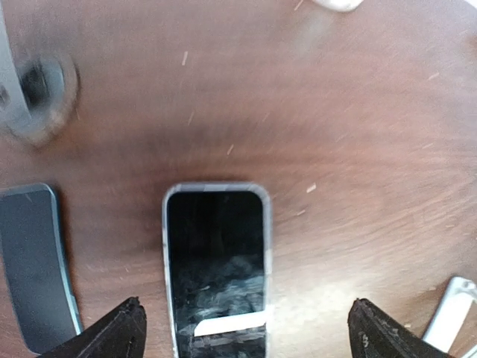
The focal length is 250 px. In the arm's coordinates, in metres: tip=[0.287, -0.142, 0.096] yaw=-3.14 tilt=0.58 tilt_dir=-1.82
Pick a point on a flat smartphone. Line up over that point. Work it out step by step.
Flat smartphone: pixel (217, 254)
Where the gripper would land: (228, 276)
Error right in the picture ≈ -0.008 m
Error up in the picture ≈ 0.016 m
Picture right, in the arm's axes = (cos(yaw), sin(yaw)) = (cos(-3.14), sin(-3.14)) = (-1.000, -0.002)
Picture up, in the arm's axes = (-sin(yaw), cos(yaw)) = (0.002, -1.000)
Move = error right * picture right + error up * picture up = -0.008 * (-1.000, -0.002) + 0.016 * (0.002, -1.000) = (0.008, -0.016) m
Goal = tip + move = (0.287, -0.142) + (0.008, -0.016) = (0.295, -0.158) m
Length of the move = sqrt(0.008^2 + (-0.016)^2) = 0.018 m
Lined up before moving (within 0.02 m)? 0.018 < 0.02, so yes
